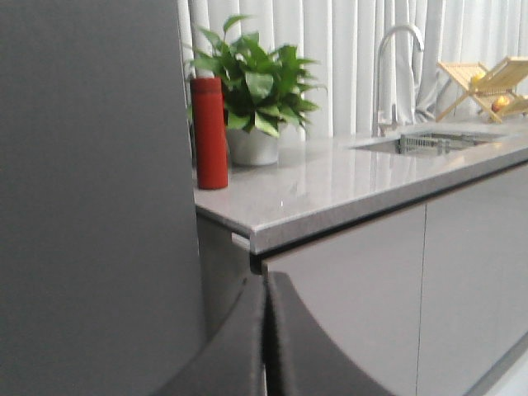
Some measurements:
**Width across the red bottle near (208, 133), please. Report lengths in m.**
approx. 0.068 m

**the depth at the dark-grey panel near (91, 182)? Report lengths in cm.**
approx. 50.7 cm

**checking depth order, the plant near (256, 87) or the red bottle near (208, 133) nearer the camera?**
the red bottle

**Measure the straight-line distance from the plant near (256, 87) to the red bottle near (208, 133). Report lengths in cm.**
approx. 23.1 cm

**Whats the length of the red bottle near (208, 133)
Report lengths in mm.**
approx. 249 mm

